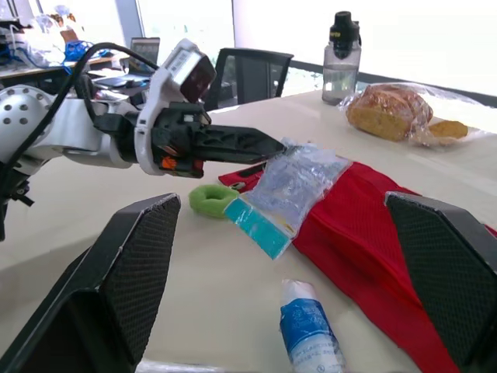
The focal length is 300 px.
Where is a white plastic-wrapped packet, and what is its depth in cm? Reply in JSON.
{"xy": [311, 343], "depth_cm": 20.7}
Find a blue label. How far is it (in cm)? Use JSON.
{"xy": [304, 320], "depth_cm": 22.0}
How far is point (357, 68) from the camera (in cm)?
71.7
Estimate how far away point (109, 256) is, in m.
0.06
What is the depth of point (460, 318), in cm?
6.6
